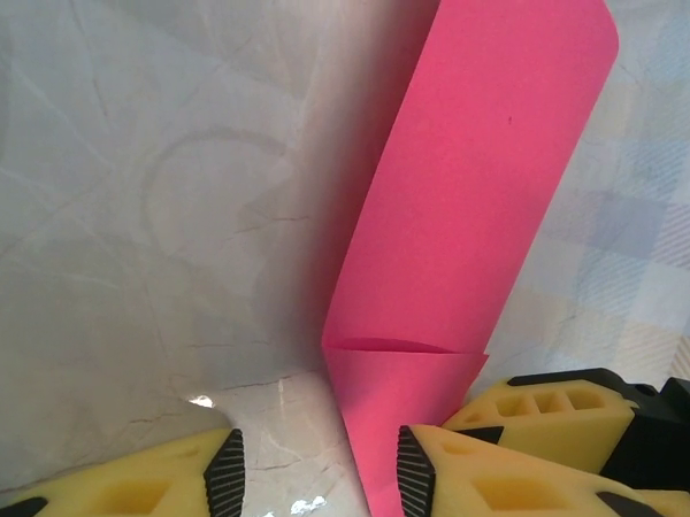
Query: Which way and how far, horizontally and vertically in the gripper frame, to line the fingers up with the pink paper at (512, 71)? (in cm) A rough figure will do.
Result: Right: 5 cm, up: 7 cm
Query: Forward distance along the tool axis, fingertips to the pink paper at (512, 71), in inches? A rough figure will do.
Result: 2 in
